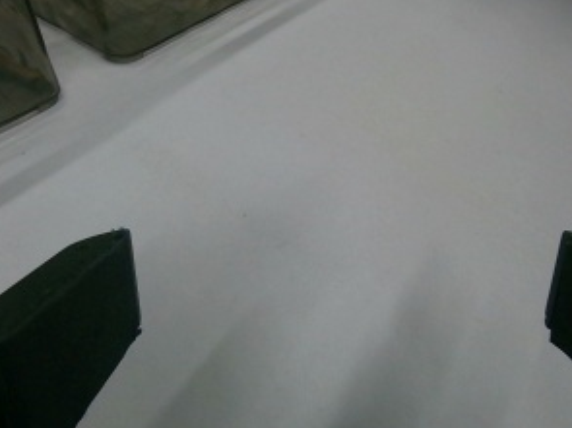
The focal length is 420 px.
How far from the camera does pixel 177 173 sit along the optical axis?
165mm

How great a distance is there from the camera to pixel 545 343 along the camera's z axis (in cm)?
13.7

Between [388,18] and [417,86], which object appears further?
[388,18]

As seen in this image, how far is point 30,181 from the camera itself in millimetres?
155

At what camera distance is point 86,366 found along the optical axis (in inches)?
2.76

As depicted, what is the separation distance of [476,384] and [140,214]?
12.5cm

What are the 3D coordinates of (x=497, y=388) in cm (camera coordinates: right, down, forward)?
(6.5, 5.4, 12.6)

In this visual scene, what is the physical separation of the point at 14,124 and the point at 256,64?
0.11 meters

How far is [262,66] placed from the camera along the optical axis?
0.21 metres

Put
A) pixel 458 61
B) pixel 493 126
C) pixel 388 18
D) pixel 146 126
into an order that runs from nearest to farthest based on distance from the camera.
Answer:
1. pixel 146 126
2. pixel 493 126
3. pixel 458 61
4. pixel 388 18

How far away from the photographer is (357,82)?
0.22 meters

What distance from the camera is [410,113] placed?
0.674 ft

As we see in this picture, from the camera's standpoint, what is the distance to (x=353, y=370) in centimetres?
12.5

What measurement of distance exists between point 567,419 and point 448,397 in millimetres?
37

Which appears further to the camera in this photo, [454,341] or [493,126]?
[493,126]

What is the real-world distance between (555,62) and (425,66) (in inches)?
3.64

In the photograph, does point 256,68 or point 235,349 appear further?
point 256,68

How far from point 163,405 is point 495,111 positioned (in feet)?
0.67

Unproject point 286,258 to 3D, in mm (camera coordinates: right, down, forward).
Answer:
(0, 16, 147)

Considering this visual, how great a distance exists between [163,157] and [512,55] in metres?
0.22

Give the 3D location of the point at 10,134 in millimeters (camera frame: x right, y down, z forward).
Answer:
(-107, -31, 168)

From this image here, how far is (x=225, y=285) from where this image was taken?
13.8 centimetres

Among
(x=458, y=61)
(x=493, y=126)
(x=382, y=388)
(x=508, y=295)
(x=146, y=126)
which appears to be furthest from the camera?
(x=458, y=61)
